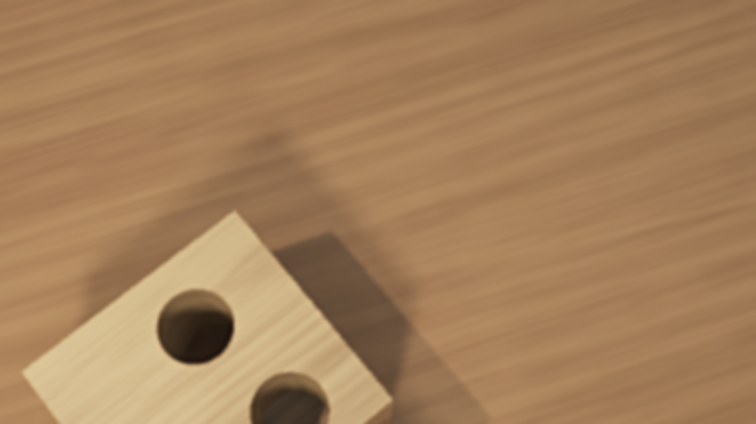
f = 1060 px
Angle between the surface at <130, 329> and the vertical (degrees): 90 deg
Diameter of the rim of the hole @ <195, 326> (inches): 1.3 inches
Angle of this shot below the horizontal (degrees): 71 deg
